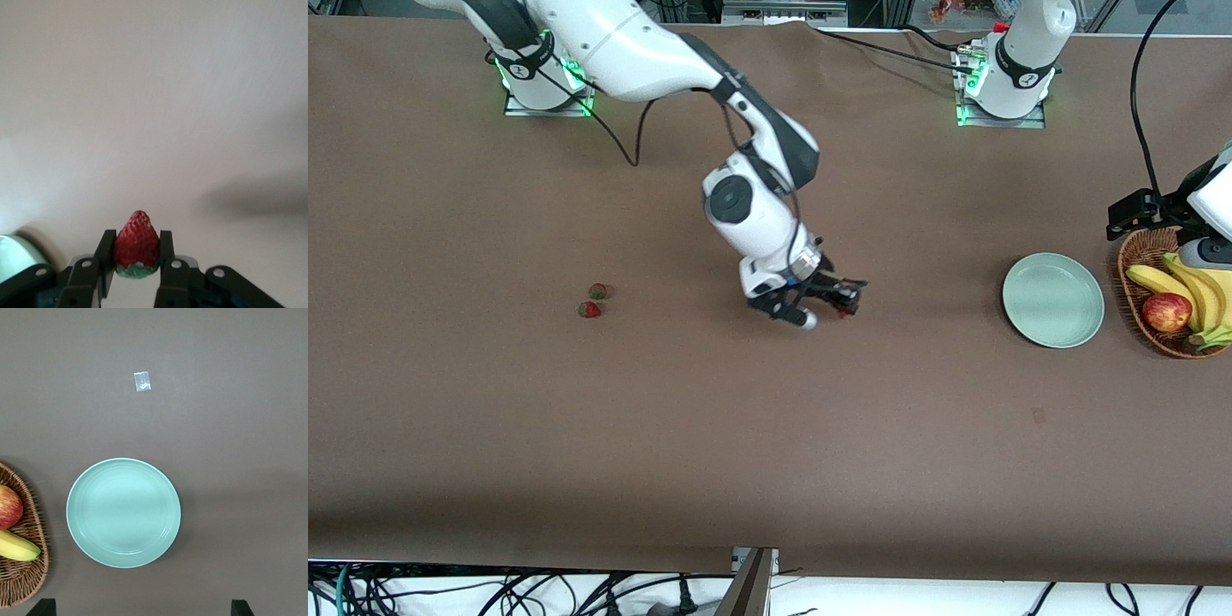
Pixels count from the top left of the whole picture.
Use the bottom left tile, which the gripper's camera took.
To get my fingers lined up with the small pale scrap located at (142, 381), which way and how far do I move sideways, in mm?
Left 25 mm

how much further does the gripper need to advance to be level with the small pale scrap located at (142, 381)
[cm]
34.3 cm

